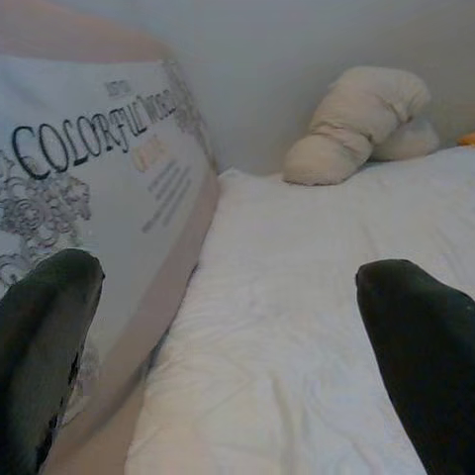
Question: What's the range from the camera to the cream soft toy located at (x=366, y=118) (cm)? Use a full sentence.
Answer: The range from the camera to the cream soft toy located at (x=366, y=118) is 101 cm.

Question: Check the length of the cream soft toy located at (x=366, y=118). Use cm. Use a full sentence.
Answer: Based on the photo, the length of the cream soft toy located at (x=366, y=118) is estimated at 35 cm.

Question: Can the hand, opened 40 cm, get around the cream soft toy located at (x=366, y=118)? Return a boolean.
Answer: True

